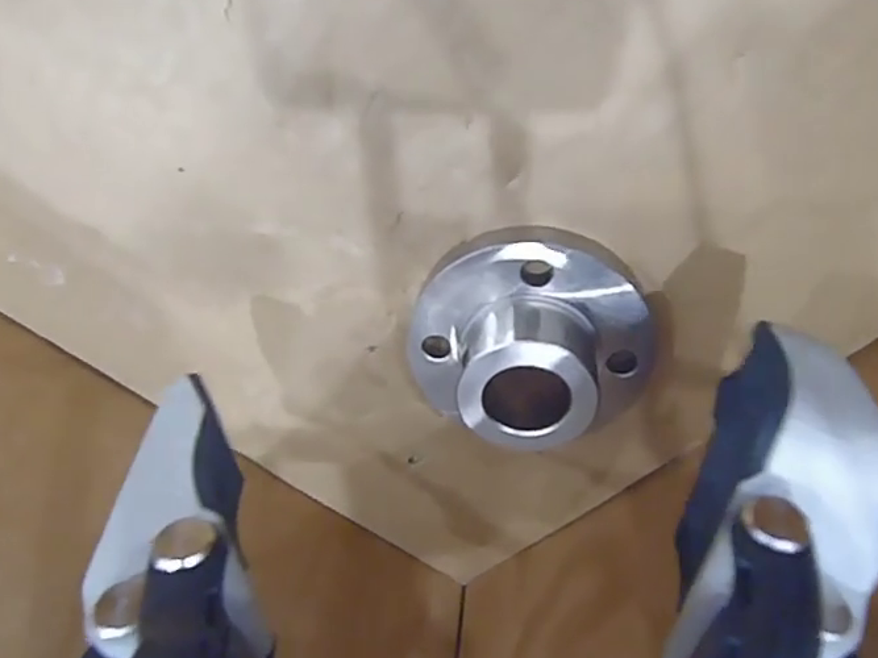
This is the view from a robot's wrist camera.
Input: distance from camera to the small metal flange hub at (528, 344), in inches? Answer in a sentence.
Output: The small metal flange hub at (528, 344) has a depth from the camera of 5 in.
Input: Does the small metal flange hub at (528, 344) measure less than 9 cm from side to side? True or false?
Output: True
